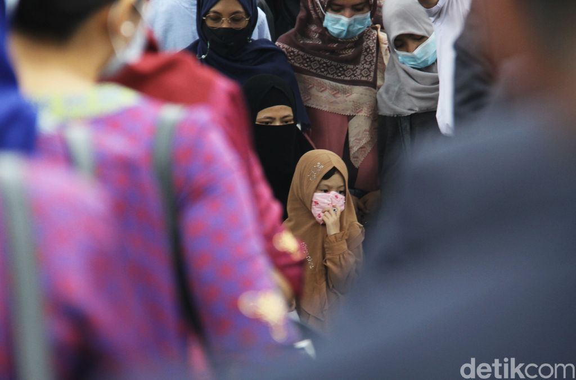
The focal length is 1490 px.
Report the depth value at the black face mask seen at x=226, y=40.
A: 7.41 m
B: 4.18 m
Answer: B
Which of the spot at pixel x=233, y=97 or the eyeglasses seen at x=231, y=21 is the shorter distance from the camera?
A: the spot at pixel x=233, y=97
B: the eyeglasses seen at x=231, y=21
Answer: A
whether the blue surgical face mask seen at x=346, y=25 is farther from the viewer than the spot at pixel x=126, y=1
A: No
B: Yes
Answer: B
depth of the spot at pixel x=64, y=243
A: 0.41 m
B: 1.16 m
C: 0.69 m
D: 1.95 m
Answer: D
